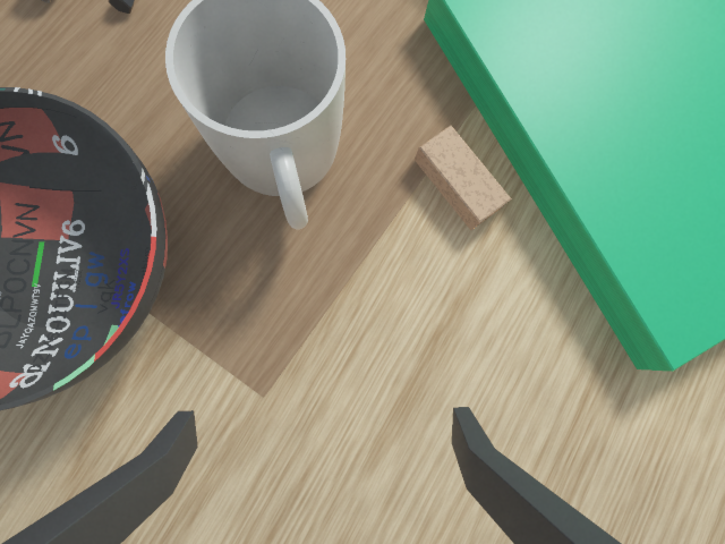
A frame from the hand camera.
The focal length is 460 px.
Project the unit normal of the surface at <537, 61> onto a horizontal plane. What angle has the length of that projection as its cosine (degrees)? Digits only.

90

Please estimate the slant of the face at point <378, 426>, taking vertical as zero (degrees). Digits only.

90

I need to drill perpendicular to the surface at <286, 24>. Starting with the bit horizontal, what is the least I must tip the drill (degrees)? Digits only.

1

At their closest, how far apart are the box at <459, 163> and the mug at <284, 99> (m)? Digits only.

0.045

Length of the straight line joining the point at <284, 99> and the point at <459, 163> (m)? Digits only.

0.109

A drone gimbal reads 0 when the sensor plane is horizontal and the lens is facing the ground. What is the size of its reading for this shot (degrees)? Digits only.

10

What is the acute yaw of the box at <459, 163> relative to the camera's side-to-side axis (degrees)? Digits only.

53

